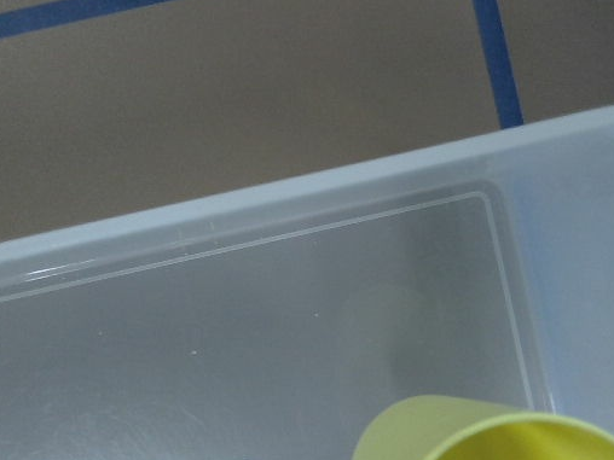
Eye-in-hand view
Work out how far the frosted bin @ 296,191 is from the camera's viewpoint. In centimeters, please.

Roughly 14.8 cm

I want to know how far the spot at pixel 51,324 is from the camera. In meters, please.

Roughly 0.235 m

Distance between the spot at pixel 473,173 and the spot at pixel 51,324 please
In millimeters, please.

Roughly 186 mm

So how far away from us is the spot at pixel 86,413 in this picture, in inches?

Roughly 9.3 in

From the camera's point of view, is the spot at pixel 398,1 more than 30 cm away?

No

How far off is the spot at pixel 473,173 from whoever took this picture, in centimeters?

Roughly 23.2 cm

